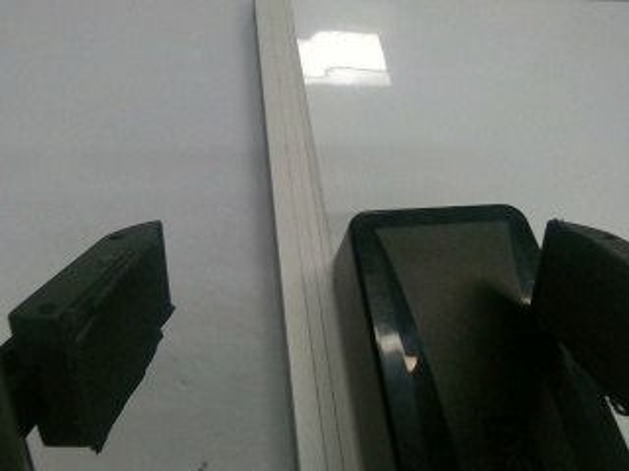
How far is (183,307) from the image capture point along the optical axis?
0.133m

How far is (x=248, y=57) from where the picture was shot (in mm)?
195

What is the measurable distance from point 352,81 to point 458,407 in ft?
0.460

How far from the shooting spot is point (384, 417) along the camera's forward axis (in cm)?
8.8

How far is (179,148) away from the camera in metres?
0.165

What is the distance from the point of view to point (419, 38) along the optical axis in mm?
204

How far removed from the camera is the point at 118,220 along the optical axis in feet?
0.480

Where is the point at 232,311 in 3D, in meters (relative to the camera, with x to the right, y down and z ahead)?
(-0.026, 0.024, 0.134)

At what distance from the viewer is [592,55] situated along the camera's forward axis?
21.3 cm

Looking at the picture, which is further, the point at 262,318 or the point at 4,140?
the point at 4,140

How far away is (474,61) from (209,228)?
0.147 m

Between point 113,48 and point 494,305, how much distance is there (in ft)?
0.620

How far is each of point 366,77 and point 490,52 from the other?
0.067m

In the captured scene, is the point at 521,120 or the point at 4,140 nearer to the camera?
the point at 4,140

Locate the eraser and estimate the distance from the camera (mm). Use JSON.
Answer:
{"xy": [439, 324], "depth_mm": 98}

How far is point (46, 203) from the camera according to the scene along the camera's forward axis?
5.79 inches

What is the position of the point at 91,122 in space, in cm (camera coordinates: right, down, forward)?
(-8.9, -4.5, 16.7)

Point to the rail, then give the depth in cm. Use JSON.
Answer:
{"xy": [293, 244], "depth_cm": 13.4}
